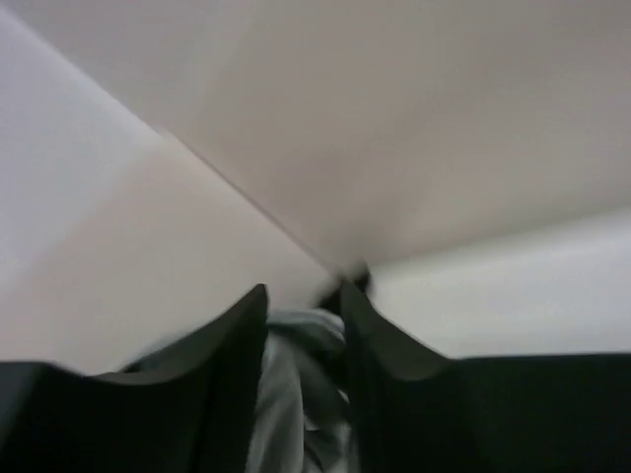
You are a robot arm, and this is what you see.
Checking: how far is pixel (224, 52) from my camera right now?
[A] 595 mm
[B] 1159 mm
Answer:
A
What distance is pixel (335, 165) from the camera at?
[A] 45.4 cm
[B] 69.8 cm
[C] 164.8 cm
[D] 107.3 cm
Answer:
B
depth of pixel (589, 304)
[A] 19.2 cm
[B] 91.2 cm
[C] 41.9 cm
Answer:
C
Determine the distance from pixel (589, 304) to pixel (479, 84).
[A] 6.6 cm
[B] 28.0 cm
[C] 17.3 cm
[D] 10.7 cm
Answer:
B
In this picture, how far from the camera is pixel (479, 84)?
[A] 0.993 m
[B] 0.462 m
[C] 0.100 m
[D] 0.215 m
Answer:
B
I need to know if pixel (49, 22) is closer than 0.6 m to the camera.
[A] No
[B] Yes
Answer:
A
